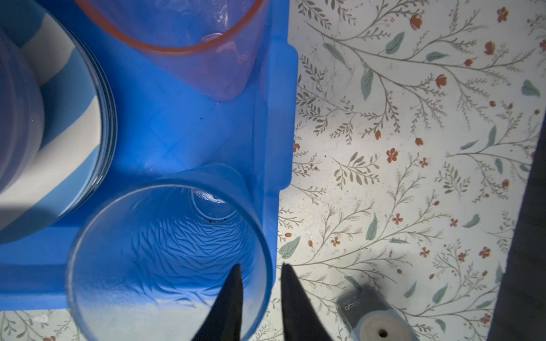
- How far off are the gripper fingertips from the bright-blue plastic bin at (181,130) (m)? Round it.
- Distance is 0.17 m.
